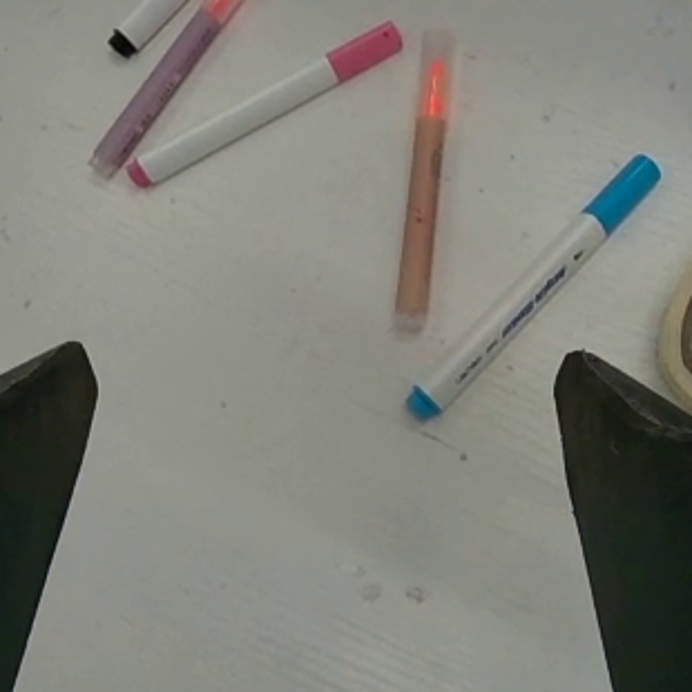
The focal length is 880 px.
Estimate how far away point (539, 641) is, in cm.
28.1
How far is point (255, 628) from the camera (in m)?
0.300
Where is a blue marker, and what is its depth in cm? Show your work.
Location: (599, 219)
Endpoints: (414, 414), (655, 163)
Size in pixels = √((655 − 414)² + (414 − 163)²) = 348 px
Real size ≈ 12.3 cm
Depth = focal length × real size ÷ size in pixels = 880 × 12.3 ÷ 348 = 31.1 cm
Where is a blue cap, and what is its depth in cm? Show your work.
Location: (639, 175)
Endpoints: (598, 219), (653, 164)
Size in pixels = √((653 − 598)² + (219 − 164)²) = 78 px
Real size ≈ 2.8 cm
Depth = focal length × real size ÷ size in pixels = 880 × 2.8 ÷ 78 = 31.6 cm
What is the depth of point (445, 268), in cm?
32.3
